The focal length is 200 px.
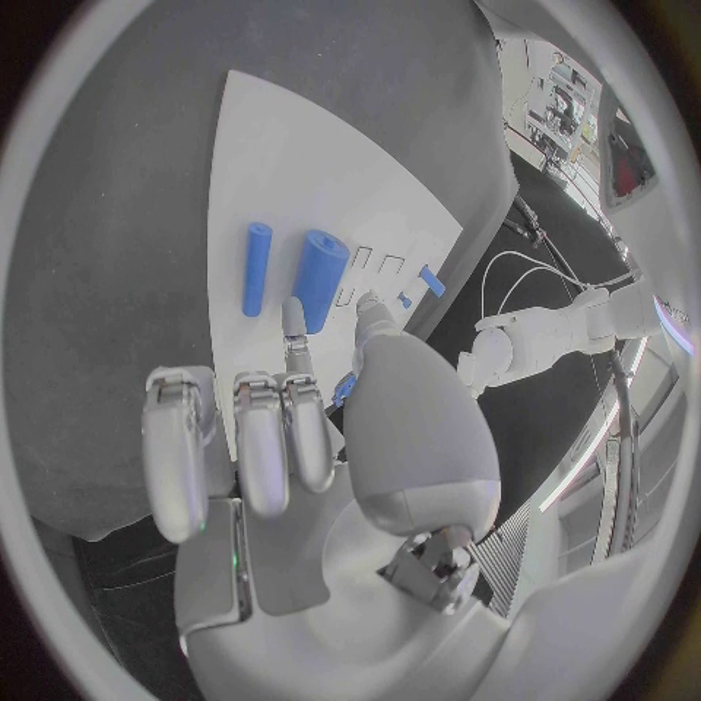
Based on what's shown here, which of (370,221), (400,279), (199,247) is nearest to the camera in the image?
(199,247)

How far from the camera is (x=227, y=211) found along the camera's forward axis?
3.42 inches

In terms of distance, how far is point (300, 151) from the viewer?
3.57 inches

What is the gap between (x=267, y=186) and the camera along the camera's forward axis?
9.3 cm

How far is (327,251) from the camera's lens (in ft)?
0.397

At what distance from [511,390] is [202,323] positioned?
108.2 centimetres

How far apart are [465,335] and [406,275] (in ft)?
2.154

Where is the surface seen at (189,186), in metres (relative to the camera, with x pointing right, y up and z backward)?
(-0.079, 0.067, -0.068)

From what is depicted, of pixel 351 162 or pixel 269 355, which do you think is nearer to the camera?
pixel 351 162

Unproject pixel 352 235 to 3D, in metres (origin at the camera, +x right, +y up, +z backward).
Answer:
(0.007, 0.079, -0.160)

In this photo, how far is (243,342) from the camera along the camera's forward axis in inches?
6.15

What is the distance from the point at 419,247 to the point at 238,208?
234mm

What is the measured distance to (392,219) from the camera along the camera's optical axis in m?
0.180

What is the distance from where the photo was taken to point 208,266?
0.098 meters

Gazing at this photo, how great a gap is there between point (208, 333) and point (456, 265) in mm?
516

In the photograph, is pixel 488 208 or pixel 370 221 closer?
pixel 370 221

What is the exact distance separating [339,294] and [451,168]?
0.643 ft

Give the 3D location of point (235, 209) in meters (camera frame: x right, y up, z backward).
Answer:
(-0.060, 0.063, -0.090)

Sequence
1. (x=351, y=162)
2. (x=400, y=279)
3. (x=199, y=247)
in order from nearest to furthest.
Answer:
1. (x=199, y=247)
2. (x=351, y=162)
3. (x=400, y=279)

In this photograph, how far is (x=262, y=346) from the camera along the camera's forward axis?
17.5cm

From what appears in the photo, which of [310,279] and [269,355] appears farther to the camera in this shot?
[269,355]

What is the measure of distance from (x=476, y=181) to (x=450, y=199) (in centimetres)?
9.0

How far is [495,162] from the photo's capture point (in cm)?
23.8
